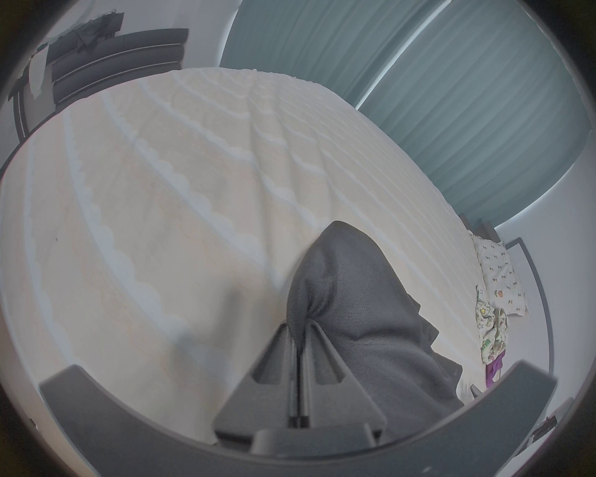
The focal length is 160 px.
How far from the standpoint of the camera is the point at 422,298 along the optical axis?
0.202 metres

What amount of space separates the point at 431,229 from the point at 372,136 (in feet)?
1.421

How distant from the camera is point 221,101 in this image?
20.6 cm

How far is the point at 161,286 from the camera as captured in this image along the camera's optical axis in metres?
0.083

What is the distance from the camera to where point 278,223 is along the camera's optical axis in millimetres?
145

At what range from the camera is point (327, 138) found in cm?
30.1

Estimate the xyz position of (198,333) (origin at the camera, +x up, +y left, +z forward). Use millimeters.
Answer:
(-59, 61, 82)

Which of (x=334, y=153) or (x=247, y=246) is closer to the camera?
(x=247, y=246)

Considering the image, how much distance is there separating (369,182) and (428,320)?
0.866ft

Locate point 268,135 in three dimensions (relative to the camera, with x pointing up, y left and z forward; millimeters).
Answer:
(148, 40, 206)

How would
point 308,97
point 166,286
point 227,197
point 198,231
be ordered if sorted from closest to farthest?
point 166,286
point 198,231
point 227,197
point 308,97

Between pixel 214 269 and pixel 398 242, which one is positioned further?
pixel 398 242

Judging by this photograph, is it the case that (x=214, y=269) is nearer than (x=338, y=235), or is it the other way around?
(x=214, y=269)

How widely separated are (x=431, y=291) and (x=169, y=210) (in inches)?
15.02

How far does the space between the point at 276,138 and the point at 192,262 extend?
0.660 ft

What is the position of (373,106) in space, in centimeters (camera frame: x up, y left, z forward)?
(104.8, -61.1, 97.6)

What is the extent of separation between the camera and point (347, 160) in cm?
28.9

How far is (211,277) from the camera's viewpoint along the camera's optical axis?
3.99 inches

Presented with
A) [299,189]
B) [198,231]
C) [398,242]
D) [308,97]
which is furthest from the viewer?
[308,97]

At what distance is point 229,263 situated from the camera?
0.111 m

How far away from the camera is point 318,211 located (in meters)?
0.176

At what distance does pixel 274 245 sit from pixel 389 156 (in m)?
0.618

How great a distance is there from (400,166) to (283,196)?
0.606 m
